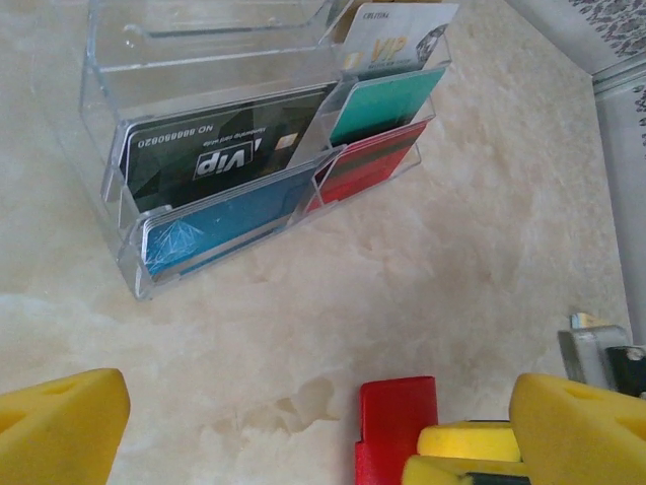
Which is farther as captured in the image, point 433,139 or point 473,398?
point 433,139

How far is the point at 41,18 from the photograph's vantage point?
0.172m

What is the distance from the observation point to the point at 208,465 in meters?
0.186

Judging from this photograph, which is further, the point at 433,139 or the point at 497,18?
the point at 497,18

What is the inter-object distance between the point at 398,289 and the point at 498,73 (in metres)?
0.309

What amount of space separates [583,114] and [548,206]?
0.242 m

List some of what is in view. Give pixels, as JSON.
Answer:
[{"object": "clear acrylic rack", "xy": [110, 90]}]

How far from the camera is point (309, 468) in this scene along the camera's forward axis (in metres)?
0.219

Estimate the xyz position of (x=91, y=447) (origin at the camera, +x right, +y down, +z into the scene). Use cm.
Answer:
(-4.7, 4.2, 8.0)

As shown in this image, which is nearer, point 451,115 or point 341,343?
point 341,343

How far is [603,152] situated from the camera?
696mm

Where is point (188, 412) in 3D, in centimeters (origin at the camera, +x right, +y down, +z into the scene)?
(-6.3, 8.0, 18.4)

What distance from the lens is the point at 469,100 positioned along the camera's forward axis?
39.6cm

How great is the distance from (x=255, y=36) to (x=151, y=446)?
226 millimetres

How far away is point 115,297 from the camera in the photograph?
0.567 ft

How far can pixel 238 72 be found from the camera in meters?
0.227

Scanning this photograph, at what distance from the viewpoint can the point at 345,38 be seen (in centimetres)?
17.4

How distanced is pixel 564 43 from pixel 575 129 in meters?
0.145
